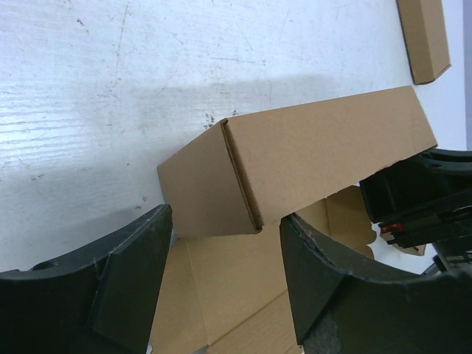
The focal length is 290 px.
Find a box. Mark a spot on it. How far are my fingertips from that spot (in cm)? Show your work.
Where the fingertips would meet: at (224, 213), depth ≈ 14.9 cm
Box: at (258, 167), depth ≈ 12.2 cm
Ahead = object depth − fingertip depth = 12.2 − 14.9 = -2.7 cm
Right of the fingertips ≈ 1.5 cm
Down from the fingertips ≈ -2.2 cm
Distance = √(ahead² + right² + down²) = √((-2.7)² + 1.5² + (-2.2)²) = 3.8 cm
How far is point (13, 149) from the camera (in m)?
0.149
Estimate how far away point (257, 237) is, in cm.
25.1
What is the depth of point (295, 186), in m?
0.129
